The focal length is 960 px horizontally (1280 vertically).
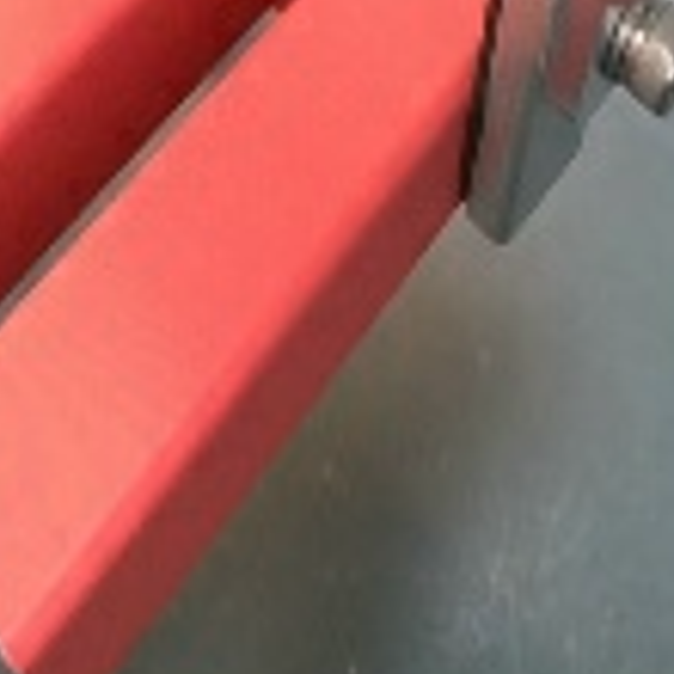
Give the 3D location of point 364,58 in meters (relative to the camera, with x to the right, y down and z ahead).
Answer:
(0.004, -0.027, 0.121)

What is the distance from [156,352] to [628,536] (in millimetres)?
145

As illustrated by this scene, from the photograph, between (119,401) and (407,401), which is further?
(407,401)

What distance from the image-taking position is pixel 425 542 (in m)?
0.22

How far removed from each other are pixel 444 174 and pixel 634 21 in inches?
1.17

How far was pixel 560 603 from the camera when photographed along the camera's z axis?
8.48 inches

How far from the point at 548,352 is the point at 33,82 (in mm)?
150

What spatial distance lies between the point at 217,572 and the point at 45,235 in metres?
0.09

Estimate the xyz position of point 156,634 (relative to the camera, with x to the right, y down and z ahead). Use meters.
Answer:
(-0.039, 0.047, 0.211)

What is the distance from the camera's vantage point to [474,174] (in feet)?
0.44

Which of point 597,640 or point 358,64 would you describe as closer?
point 358,64

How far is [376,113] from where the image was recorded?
118 mm

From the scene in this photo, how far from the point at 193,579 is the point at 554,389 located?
91mm

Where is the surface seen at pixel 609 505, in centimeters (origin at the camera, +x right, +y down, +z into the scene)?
(6.1, 2.8, 22.4)

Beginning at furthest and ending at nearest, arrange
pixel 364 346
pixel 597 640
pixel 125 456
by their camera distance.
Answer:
1. pixel 364 346
2. pixel 597 640
3. pixel 125 456

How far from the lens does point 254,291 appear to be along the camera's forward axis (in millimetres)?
110

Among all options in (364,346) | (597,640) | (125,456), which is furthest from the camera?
(364,346)

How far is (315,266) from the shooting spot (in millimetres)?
112

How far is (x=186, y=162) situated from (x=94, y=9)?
2.4 centimetres

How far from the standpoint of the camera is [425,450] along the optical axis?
22.7 centimetres

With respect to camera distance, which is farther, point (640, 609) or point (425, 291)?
point (425, 291)

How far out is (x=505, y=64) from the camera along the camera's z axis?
0.382 feet

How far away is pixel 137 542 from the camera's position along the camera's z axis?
0.346 feet
